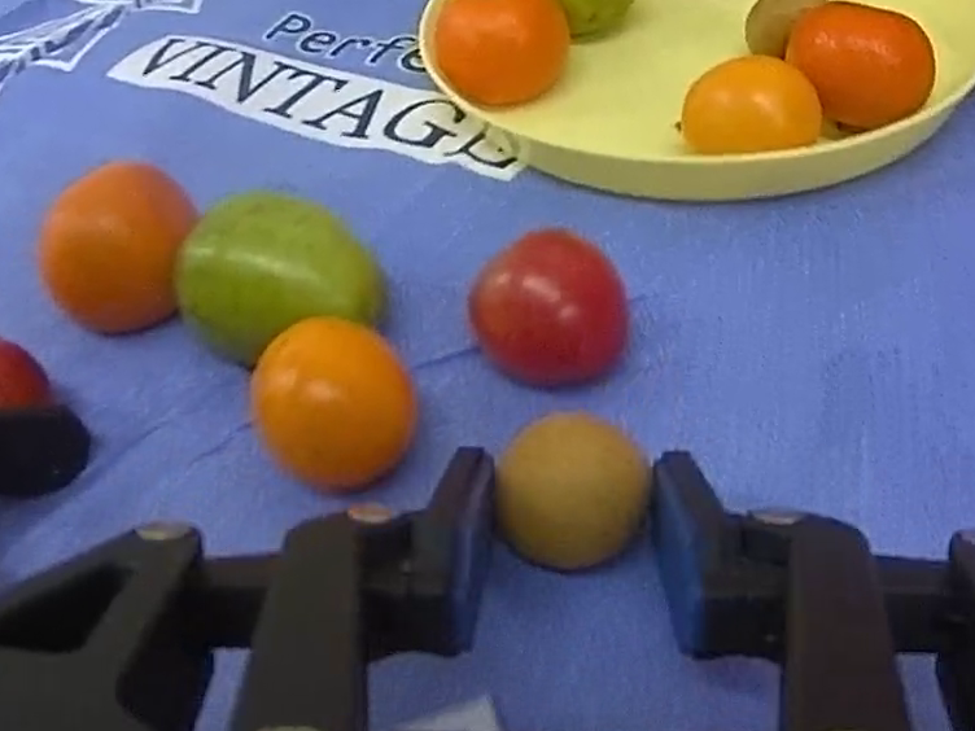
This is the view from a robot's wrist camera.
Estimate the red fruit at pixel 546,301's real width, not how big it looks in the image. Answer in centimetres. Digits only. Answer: 3.3
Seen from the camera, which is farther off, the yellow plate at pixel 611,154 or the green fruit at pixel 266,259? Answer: yellow plate
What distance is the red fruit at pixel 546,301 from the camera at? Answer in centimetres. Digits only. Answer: 19.0
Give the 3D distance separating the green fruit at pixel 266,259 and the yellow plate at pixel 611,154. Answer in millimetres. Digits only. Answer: 90
